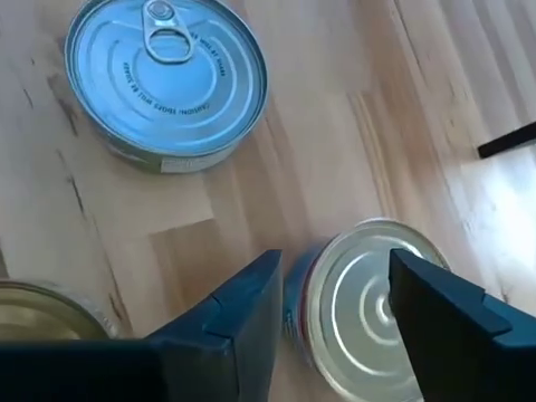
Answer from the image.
Q1. How far off is the pale-lidded tin seen at (362, 307) from the hand's fingertips? Reply in plain English.
A1. About 6.2 cm straight-line.

Q2. Lateral offset, tool tip to the silver pull-tab tin seen at (166, 77)? Reply in plain English.
A2. From here, 7.4 cm left.

Q3. Point the gripper at the silver pull-tab tin seen at (166, 77): going by the camera picture, up or down? Reply in plain English.
A3. Move up in the image.

Q4. How far in front of the tool tip does the silver pull-tab tin seen at (166, 77) sit along the gripper's pointing direction, ignoring sideways offset? Reply in plain English.
A4. 7.6 cm in the pointing direction.

